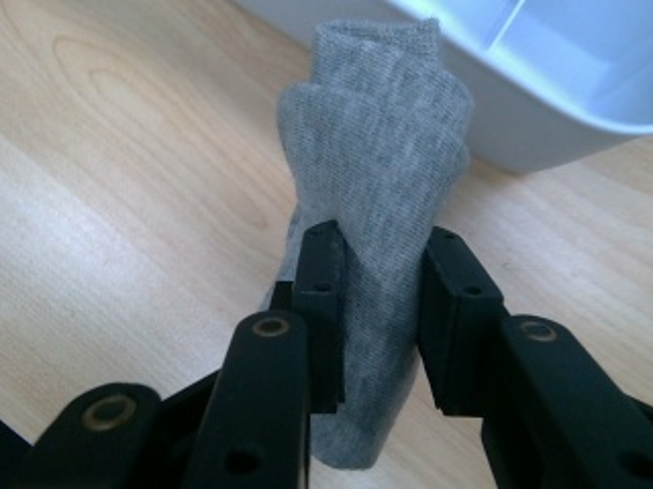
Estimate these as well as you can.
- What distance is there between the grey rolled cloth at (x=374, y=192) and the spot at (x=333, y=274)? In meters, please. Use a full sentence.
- The grey rolled cloth at (x=374, y=192) and the spot at (x=333, y=274) are 0.016 metres apart.
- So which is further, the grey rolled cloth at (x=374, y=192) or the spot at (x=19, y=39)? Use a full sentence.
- In terms of distance to the camera, between the grey rolled cloth at (x=374, y=192) and the spot at (x=19, y=39) the larger belongs to the spot at (x=19, y=39).
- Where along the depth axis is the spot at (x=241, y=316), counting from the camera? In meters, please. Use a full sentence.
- The estimated depth of the spot at (x=241, y=316) from the camera is 0.195 metres.
